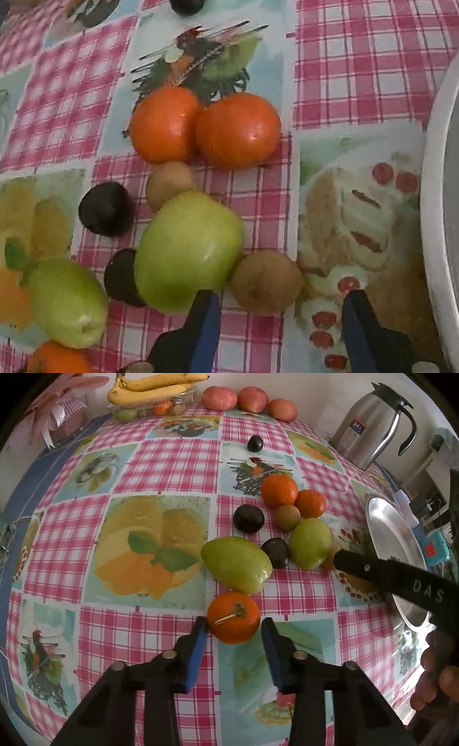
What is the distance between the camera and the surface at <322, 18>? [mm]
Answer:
Approximately 191 mm
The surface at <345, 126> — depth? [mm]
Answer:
Approximately 163 mm
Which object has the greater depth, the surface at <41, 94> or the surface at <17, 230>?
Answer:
The surface at <41, 94>
